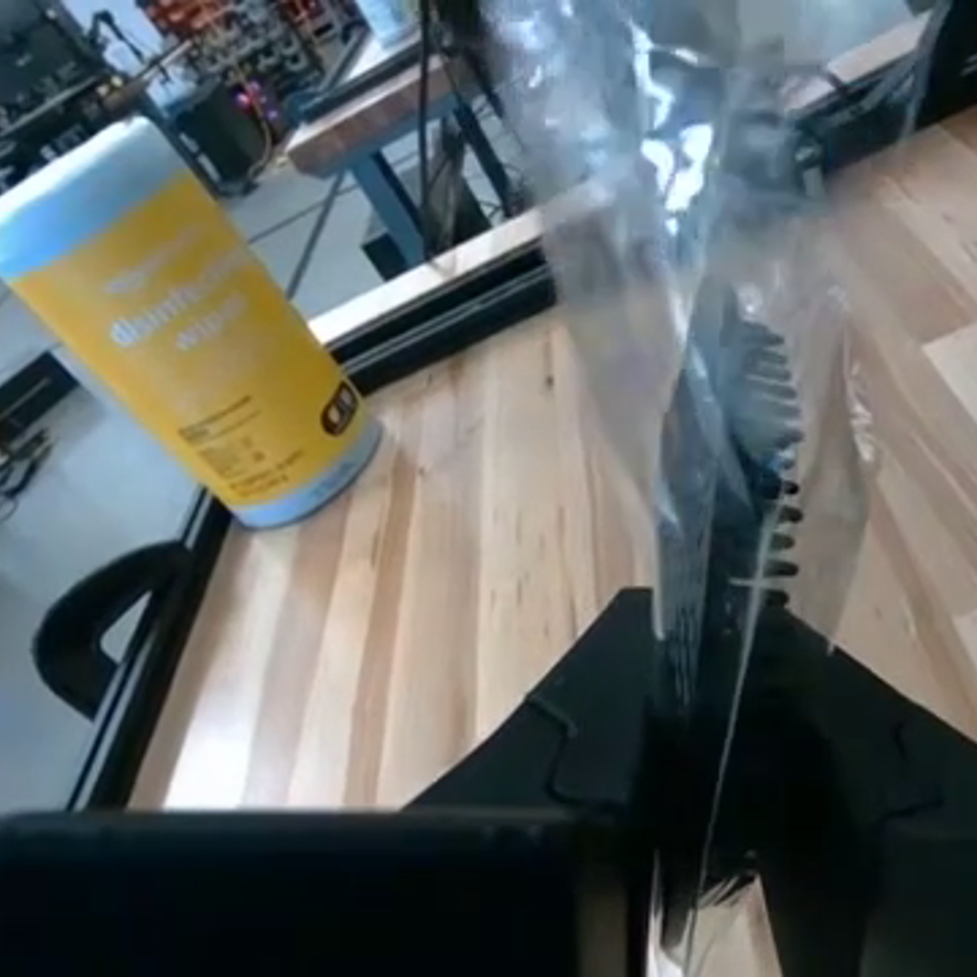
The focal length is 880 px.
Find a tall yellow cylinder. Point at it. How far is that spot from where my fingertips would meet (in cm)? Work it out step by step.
Where the fingertips would meet: at (698, 651), depth: about 11.0 cm
Tall yellow cylinder: at (107, 240), depth: about 41.5 cm
Forward = object depth - fingertip depth = 41.5 - 11.0 = 30.5 cm
Right of the fingertips: about -25.3 cm
Down from the fingertips: about -14.1 cm
Total distance = sqrt(forward^2 + right^2 + down^2) = sqrt(30.5^2 + (-25.3)^2 + (-14.1)^2) = 42.1 cm
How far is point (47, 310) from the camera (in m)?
0.432
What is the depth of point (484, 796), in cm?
6.0
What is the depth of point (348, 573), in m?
0.460
